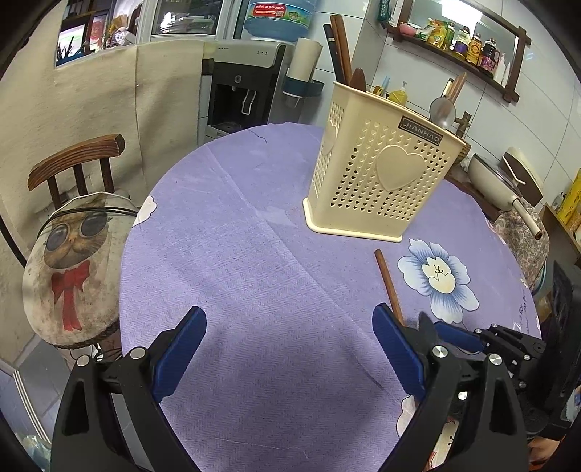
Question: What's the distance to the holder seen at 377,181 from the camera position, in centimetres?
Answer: Roughly 20.1 centimetres from the viewpoint.

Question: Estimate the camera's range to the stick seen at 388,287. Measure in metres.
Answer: Somewhere near 0.208 metres.

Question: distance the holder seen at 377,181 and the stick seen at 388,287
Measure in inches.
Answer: Around 4.2 inches.

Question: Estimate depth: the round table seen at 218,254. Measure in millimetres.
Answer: I'd estimate 197 millimetres.

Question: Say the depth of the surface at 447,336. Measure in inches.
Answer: It's roughly 6.2 inches from the lens.

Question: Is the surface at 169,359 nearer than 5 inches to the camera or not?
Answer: Yep

